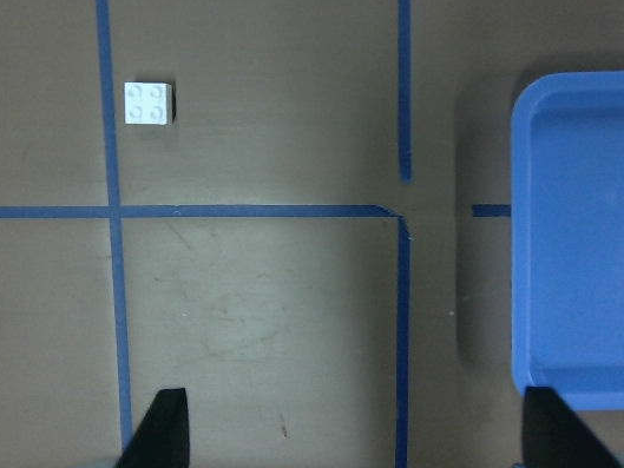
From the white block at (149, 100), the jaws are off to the right as seen in the photo.
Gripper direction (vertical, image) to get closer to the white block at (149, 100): up.
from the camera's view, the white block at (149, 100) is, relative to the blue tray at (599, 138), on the left.
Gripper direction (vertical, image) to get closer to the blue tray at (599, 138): up.
